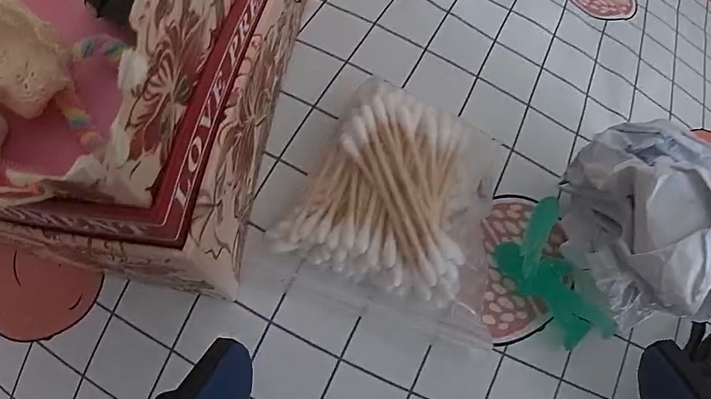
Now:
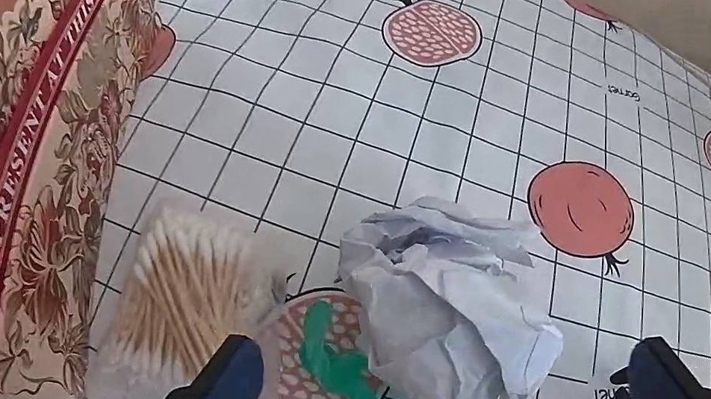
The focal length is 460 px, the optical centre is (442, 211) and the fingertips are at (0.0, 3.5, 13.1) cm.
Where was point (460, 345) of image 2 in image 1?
out of view
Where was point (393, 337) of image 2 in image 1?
[666, 222]
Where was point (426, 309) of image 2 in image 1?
[695, 205]
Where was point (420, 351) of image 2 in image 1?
[685, 241]
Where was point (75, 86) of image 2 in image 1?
out of view
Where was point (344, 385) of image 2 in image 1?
[546, 287]
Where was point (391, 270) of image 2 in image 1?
[669, 163]
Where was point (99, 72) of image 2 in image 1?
out of view
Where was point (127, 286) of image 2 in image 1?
[324, 158]
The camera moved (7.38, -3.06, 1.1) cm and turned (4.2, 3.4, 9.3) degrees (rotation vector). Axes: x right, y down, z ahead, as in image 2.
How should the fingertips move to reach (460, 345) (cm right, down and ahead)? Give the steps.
Match in image 1: out of view, so can't triangulate
Estimated depth: about 11.9 cm
Right of the camera = (x - centre x) * depth / focal length = (460 - 442) * 11.9 / 460 = 0.5 cm
Down from the camera = (y - centre y) * depth / focal length = (345 - 211) * 11.9 / 460 = 3.5 cm
From the fingertips = (right, down, depth) - fingertips = (0.5, 3.5, 11.9) - (0.0, 3.5, 13.1) = (0.5, 0.0, -1.2) cm
Would closing now pinch that exact spot? yes
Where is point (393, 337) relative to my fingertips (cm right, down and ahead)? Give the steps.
Match in image 1: (666, 222)
Lens distortion: too large to triangulate
Estimated depth: about 12.1 cm
Right of the camera = (x - centre x) * depth / focal length = (393 - 442) * 12.1 / 460 = -1.3 cm
Down from the camera = (y - centre y) * depth / focal length = (337 - 211) * 12.1 / 460 = 3.3 cm
From the fingertips = (right, down, depth) - fingertips = (-1.3, 3.3, 12.1) - (0.0, 3.5, 13.1) = (-1.3, -0.2, -1.0) cm
Would closing now pinch that exact spot? yes
